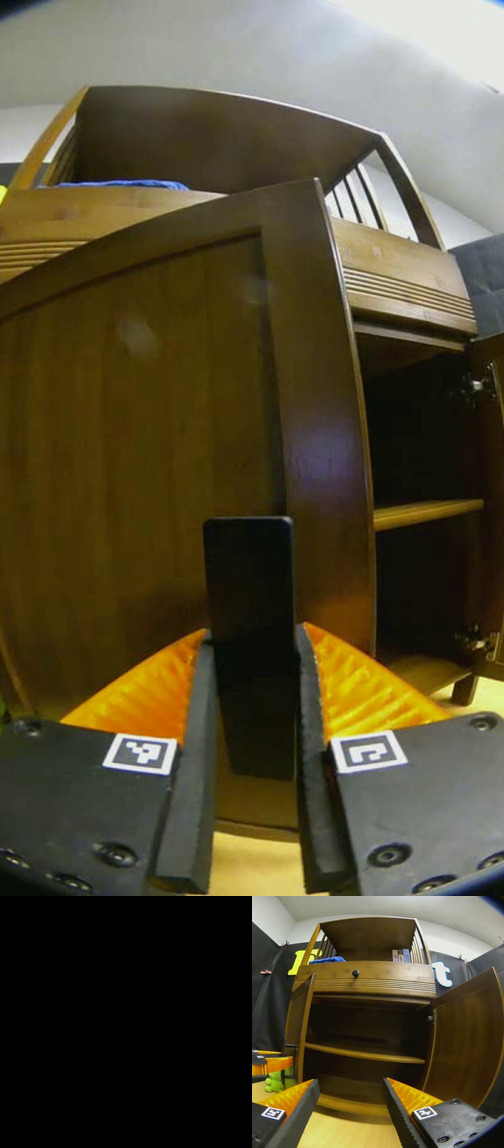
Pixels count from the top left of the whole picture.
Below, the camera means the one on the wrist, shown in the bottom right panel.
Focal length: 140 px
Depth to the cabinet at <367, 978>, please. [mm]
It's about 464 millimetres away.
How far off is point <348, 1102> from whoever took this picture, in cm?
50.6 centimetres from the camera.
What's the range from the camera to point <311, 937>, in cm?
Somewhere near 57.9 centimetres.
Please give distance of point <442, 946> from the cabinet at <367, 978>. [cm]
Approximately 135.0 centimetres.
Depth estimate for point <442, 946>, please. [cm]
120.1 centimetres or so.
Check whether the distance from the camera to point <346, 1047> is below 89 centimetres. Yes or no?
yes
